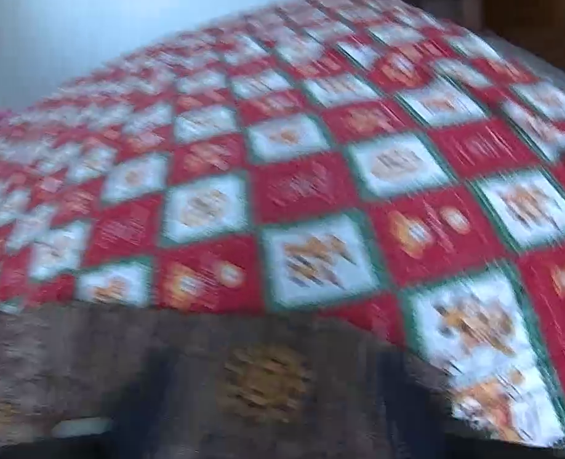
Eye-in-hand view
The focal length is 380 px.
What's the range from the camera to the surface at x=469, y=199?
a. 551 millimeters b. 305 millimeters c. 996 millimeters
b.
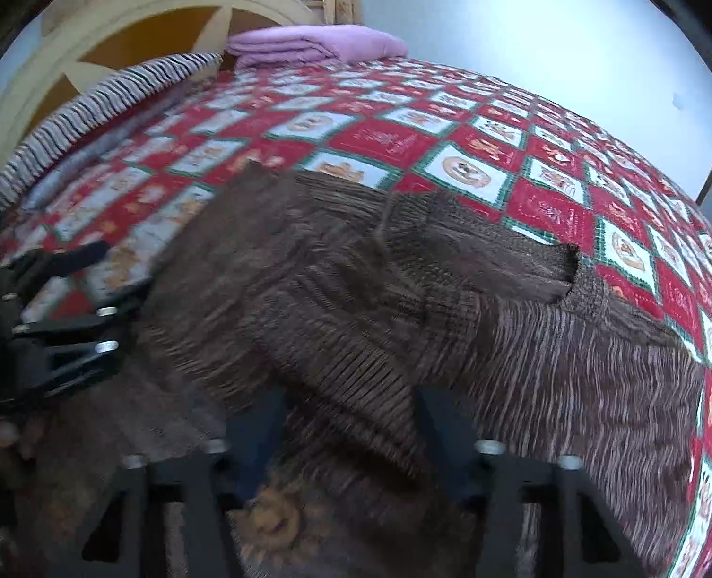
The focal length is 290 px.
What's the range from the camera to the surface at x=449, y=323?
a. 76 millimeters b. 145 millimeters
b.
